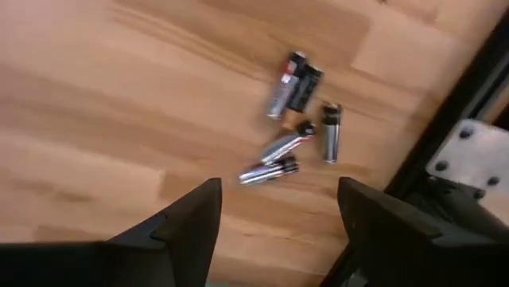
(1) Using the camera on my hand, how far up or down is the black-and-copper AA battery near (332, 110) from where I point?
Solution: 0.9 cm up
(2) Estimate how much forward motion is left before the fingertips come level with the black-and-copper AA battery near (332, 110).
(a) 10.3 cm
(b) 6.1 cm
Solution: (a) 10.3 cm
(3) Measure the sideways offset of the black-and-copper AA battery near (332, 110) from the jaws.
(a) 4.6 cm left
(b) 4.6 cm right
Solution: (b) 4.6 cm right
